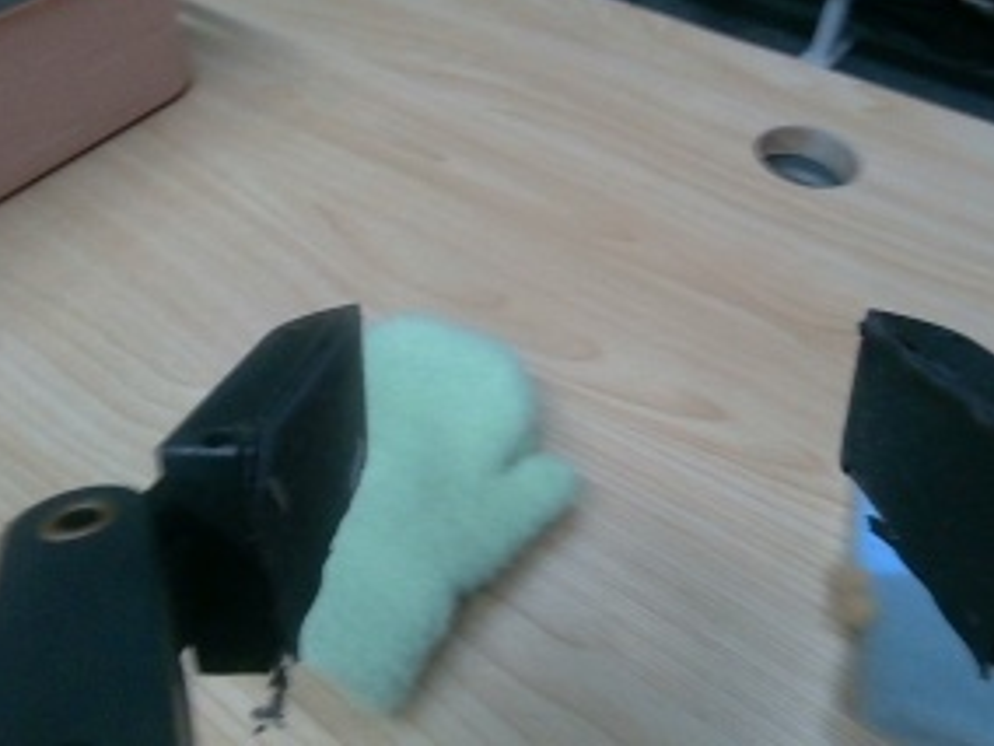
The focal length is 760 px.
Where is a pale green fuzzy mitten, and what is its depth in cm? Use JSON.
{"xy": [463, 492], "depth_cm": 22.1}
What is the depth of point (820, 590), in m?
0.224
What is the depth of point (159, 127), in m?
0.362
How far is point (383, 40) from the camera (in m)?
0.424
